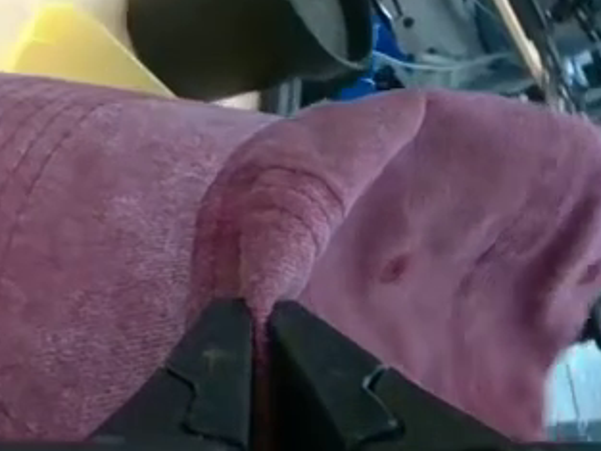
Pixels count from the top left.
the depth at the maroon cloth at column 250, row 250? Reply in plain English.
10.9 centimeters or so.
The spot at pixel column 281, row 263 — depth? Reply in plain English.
The spot at pixel column 281, row 263 sits about 10.6 centimeters away.
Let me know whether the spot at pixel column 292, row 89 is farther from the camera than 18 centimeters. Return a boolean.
True
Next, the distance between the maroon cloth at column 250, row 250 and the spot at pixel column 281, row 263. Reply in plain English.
0.6 centimeters or so.
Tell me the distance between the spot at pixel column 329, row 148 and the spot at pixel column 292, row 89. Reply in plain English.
30.5 centimeters or so.
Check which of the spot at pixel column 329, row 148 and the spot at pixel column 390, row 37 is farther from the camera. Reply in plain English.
It would be the spot at pixel column 390, row 37.
